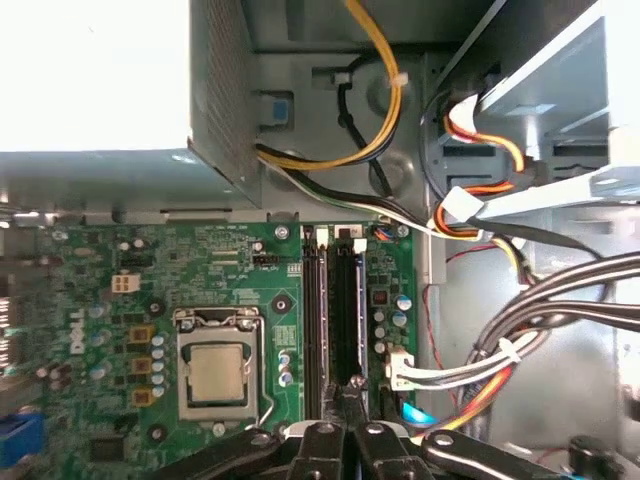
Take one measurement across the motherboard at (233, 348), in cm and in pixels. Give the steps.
Actual size ≈ 22.9 cm
Endpoints: (31, 354), (415, 343)
Size in the image = √((415 - 31)² + (354 - 343)²) = 384 px
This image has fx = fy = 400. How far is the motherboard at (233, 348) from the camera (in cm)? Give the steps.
Distance from the camera = focal length × actual size / size in the image = 400 × 22.9 / 384 = 23.9 cm
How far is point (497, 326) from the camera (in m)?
0.194
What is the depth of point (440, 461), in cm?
9.2
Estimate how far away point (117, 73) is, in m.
0.096
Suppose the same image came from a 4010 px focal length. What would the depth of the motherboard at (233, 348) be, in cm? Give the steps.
Distance from the camera = focal length × actual size / size in the image = 4010 × 22.9 / 384 = 239.1 cm
